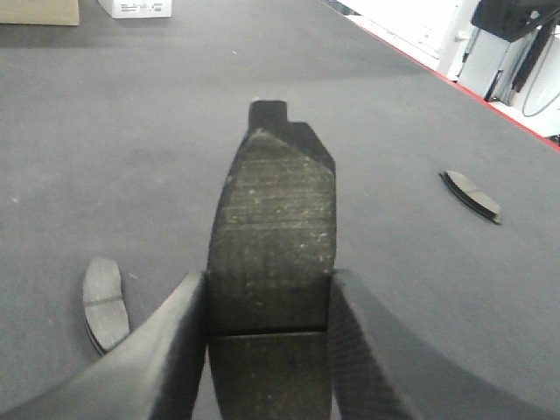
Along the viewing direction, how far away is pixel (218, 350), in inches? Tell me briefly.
Estimated at 4.5 in.
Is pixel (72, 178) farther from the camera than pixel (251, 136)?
Yes.
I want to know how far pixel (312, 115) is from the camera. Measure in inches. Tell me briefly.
Depth: 30.3 in.
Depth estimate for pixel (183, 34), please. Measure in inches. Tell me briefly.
It's 38.5 in away.
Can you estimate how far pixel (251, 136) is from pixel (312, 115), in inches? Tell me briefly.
It comes to 26.4 in.
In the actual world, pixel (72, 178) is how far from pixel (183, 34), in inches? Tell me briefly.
About 22.3 in.
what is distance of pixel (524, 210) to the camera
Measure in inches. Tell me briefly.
Looks like 25.0 in.
